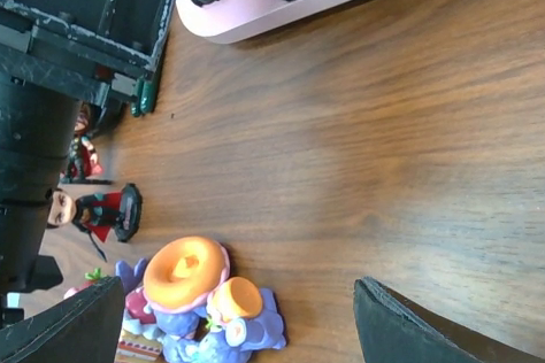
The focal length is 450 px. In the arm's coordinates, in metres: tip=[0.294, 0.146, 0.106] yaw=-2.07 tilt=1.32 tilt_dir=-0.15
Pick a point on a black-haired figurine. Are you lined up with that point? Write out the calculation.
Black-haired figurine: at (97, 213)
Where the gripper would land if it went straight down: (400, 303)
Gap right in the image ≈ -0.285 m
Gap up in the image ≈ 0.107 m
Image right, in the arm's axes = (cos(yaw), sin(yaw)) = (cos(-2.07), sin(-2.07)) = (-0.479, -0.878)
Image up, in the arm's axes = (-sin(yaw), cos(yaw)) = (0.878, -0.479)
Move = gap right × image right + gap up × image up = -0.285 × (-0.479, -0.878) + 0.107 × (0.878, -0.479) = (0.230, 0.199) m
Goal = tip + move = (0.294, 0.146) + (0.230, 0.199) = (0.524, 0.345) m
Distance to move = √(0.230² + 0.199²) = 0.304 m
Lined up (within 0.02 m)? 0.304 ≥ 0.02, so no
